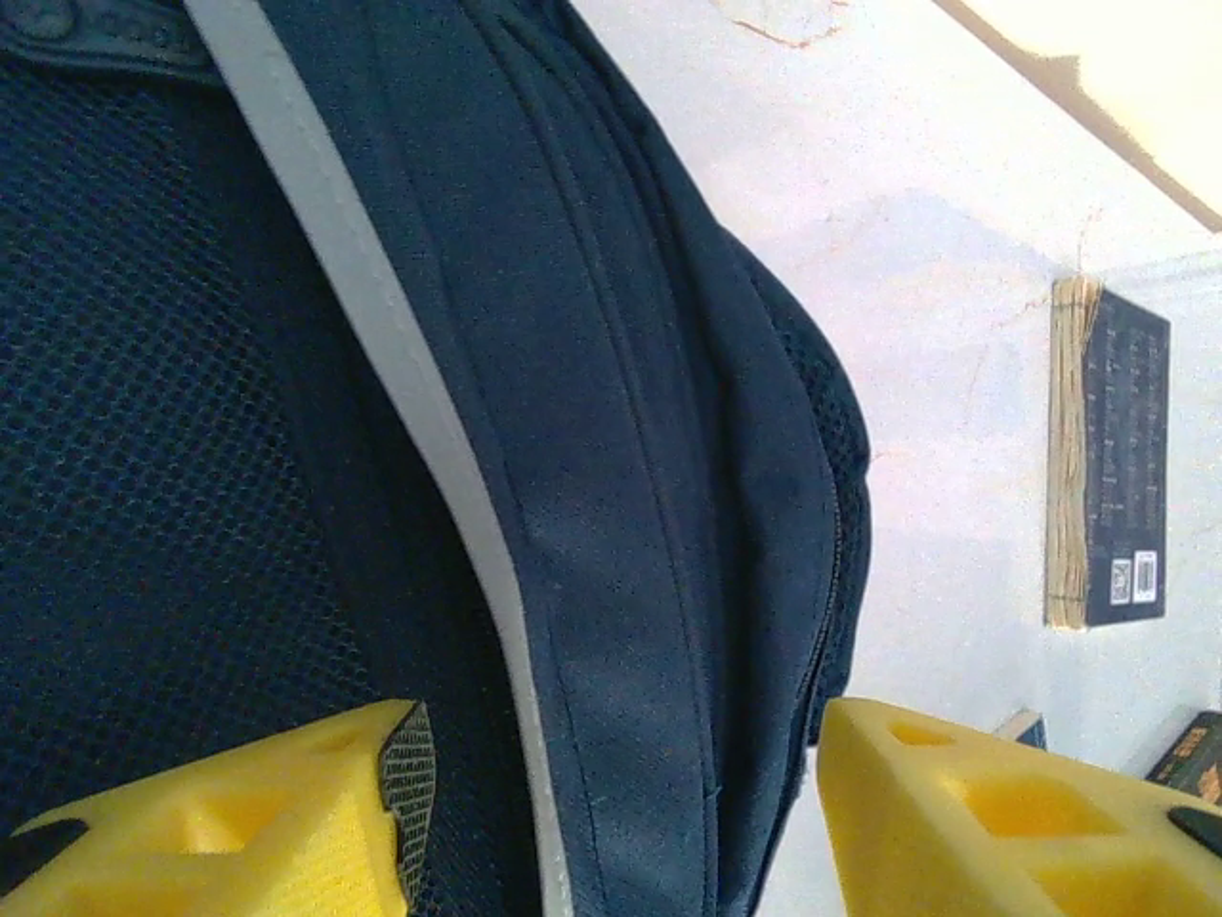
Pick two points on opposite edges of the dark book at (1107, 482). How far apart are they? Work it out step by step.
Actual size ≈ 18.2 cm
Opposite edges: (1105, 624), (1110, 293)
Apparent size = √((1110 − 1105)² + (624 − 293)²) = 331 px
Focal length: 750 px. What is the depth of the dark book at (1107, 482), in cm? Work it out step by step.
Distance = focal length × actual size ÷ apparent size = 750 × 18.2 ÷ 331 = 41.2 cm
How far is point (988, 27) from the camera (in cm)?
36.7
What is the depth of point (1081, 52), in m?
0.382
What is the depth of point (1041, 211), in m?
0.393
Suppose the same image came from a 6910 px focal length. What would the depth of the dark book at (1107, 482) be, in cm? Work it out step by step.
Distance = focal length × actual size ÷ apparent size = 6910 × 18.2 ÷ 331 = 379.9 cm
